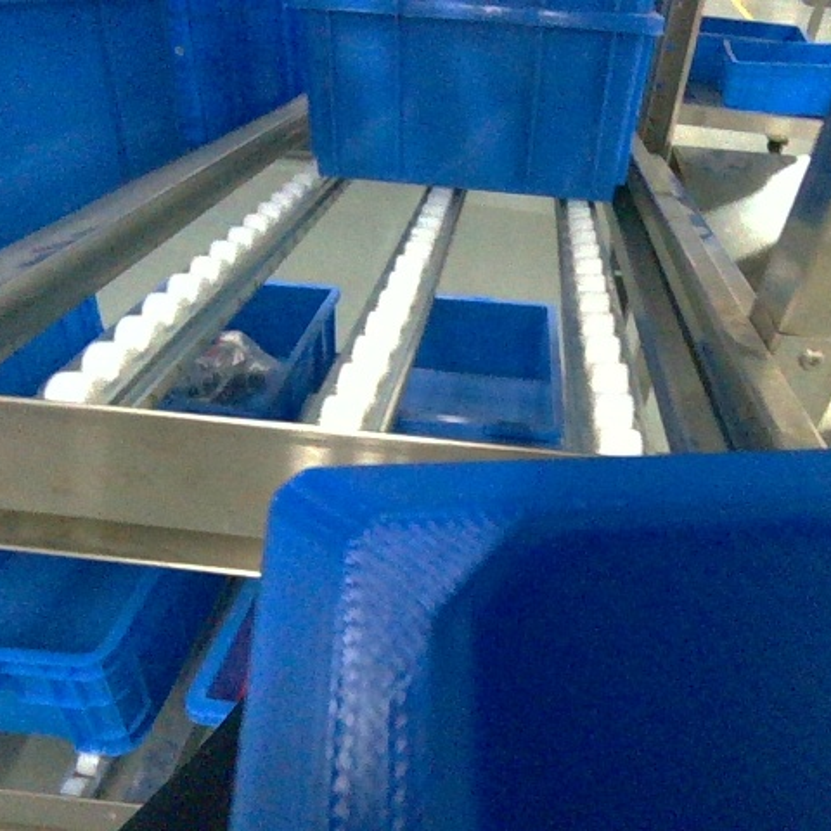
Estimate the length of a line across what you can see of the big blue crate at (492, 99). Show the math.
Physical size ~ 32.1 cm
Edge pixels: (310, 99), (639, 99)
Apparent size = 639 - 310 = 329 px
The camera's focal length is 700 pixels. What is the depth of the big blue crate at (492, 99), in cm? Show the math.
Depth = focal length * physical size / apparent size = 700 * 32.1 / 329 = 68.3 cm
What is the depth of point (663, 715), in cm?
5.4
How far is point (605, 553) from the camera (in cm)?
6.4
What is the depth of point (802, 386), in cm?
42.3
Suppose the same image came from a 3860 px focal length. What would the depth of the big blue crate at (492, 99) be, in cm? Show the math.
Depth = focal length * physical size / apparent size = 3860 * 32.1 / 329 = 376.6 cm
